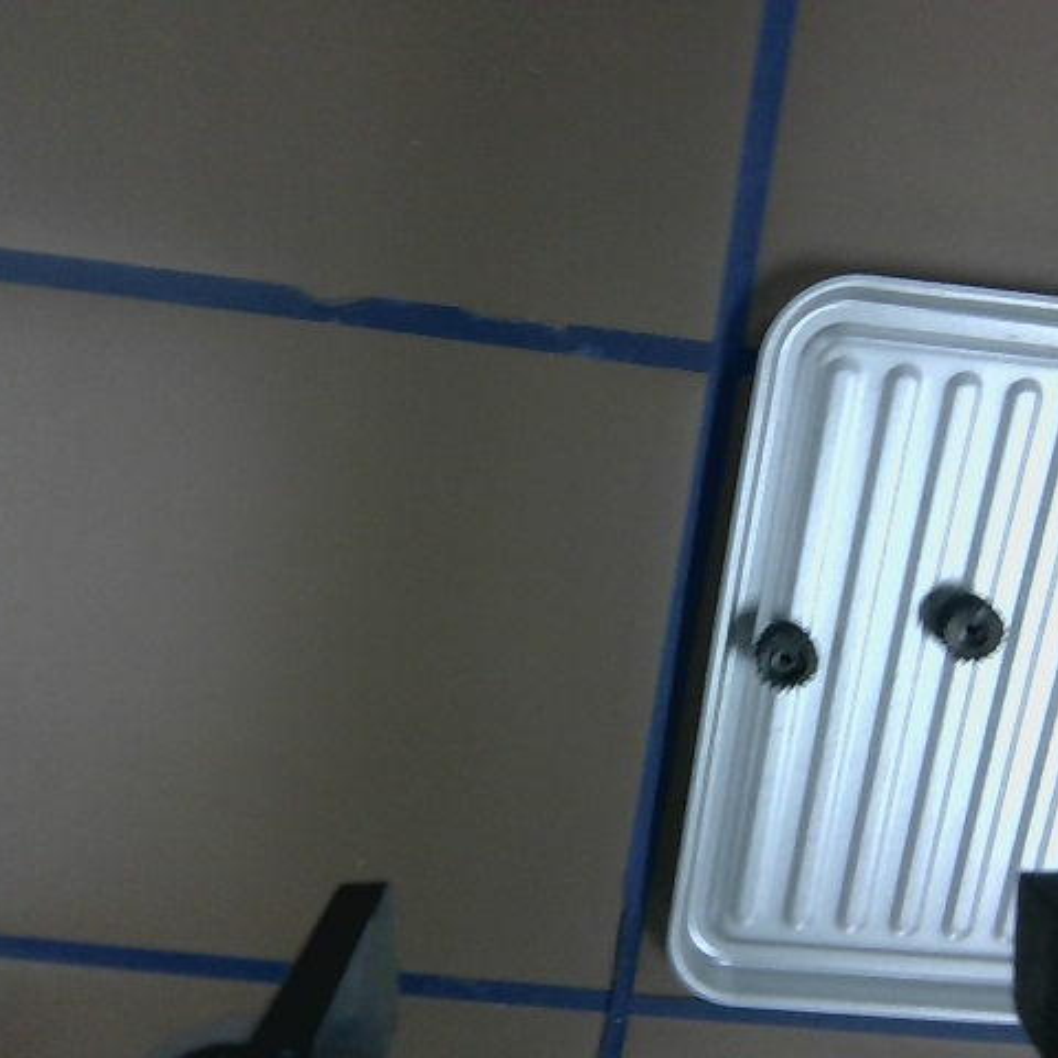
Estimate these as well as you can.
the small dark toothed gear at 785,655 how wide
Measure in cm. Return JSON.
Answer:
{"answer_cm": 2.0}
